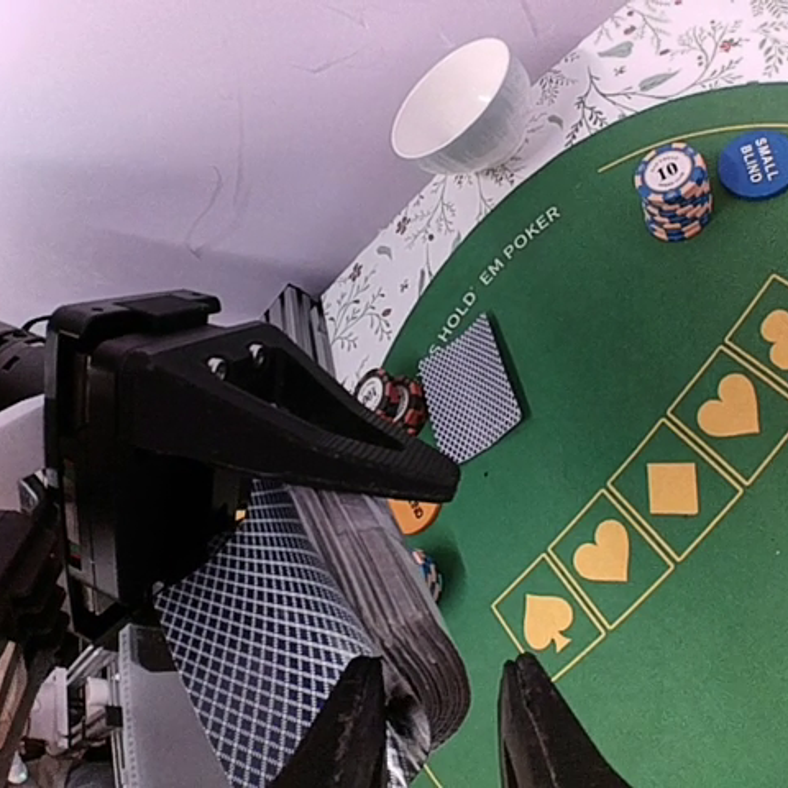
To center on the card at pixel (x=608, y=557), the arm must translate right.
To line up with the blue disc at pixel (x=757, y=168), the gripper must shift right.
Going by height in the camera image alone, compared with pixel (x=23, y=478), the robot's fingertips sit lower.
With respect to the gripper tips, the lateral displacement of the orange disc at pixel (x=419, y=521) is 1 centimetre to the left.
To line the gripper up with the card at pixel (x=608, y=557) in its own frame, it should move 8 centimetres to the right and 9 centimetres down.
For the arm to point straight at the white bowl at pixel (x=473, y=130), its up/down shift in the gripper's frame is 10 centimetres up.
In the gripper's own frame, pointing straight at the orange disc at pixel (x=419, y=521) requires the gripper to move down.
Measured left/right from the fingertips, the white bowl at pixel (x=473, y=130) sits 3 centimetres to the right.
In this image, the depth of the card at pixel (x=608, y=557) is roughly 25 centimetres.
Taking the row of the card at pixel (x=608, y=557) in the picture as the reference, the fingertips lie below it.
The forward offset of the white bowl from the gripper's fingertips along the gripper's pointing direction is 32 centimetres.
